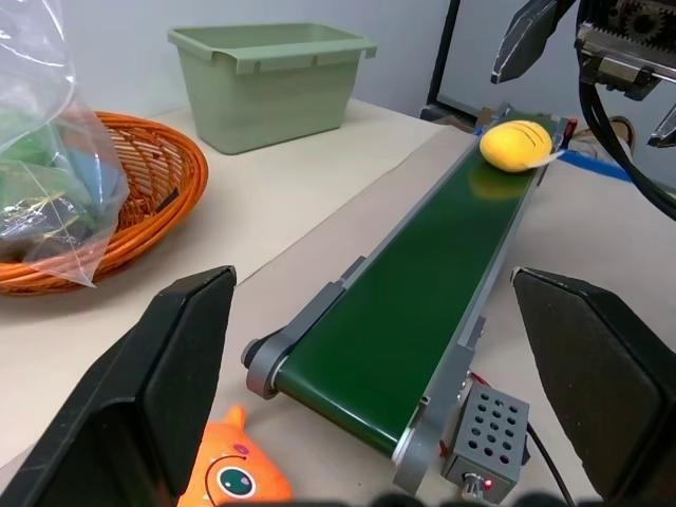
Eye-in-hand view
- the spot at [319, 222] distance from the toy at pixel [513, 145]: 23 centimetres
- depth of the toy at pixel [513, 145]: 46 centimetres
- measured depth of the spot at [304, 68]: 57 centimetres
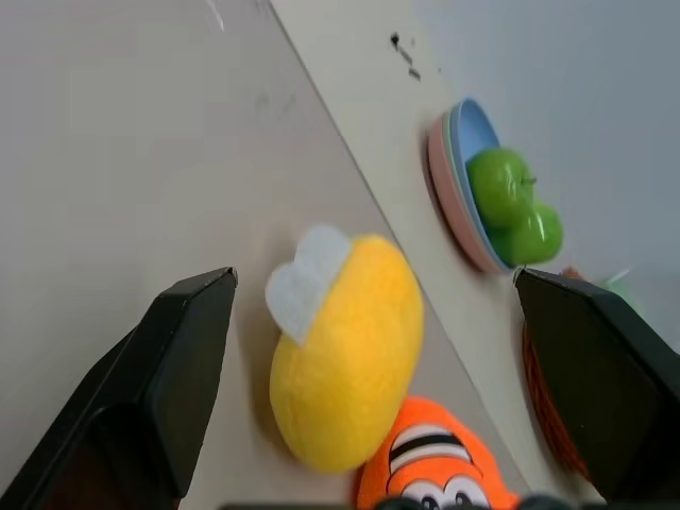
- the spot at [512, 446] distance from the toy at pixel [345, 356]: 30 centimetres
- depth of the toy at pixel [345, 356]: 15 centimetres
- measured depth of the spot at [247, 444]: 15 centimetres
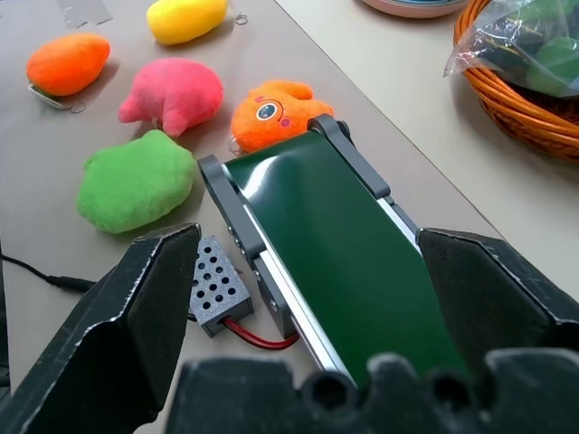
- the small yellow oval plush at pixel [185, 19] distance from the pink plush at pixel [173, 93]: 16 centimetres
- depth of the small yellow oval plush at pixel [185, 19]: 43 centimetres
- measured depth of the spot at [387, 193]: 25 centimetres
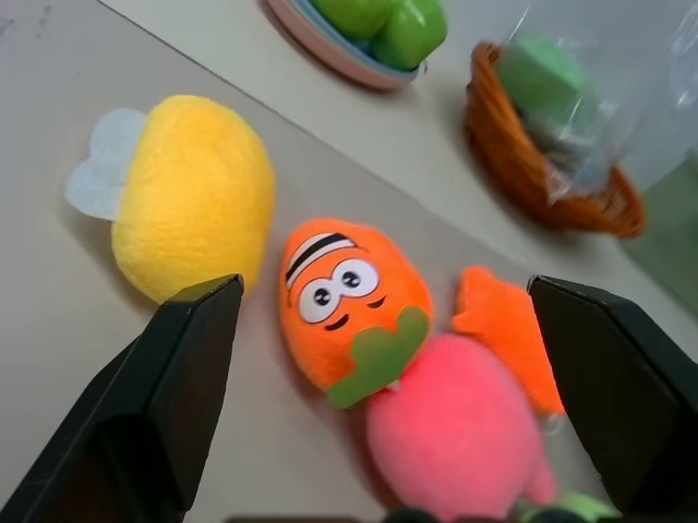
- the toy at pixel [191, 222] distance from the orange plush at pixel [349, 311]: 7 centimetres
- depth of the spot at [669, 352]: 7 centimetres
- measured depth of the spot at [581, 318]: 8 centimetres
